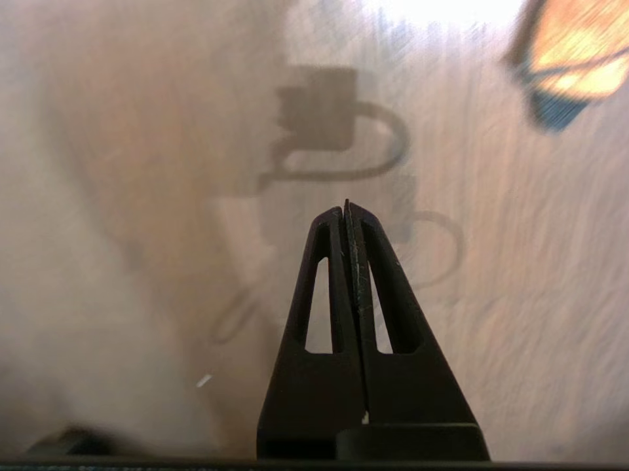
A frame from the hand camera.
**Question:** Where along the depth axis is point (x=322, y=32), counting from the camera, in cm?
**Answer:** 26 centimeters.

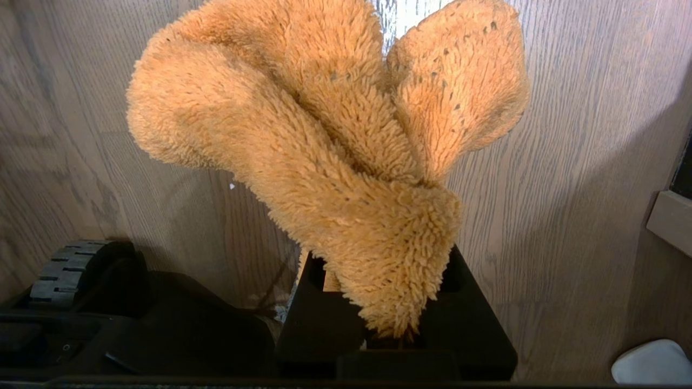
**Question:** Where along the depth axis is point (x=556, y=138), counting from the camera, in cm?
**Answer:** 45 centimeters.

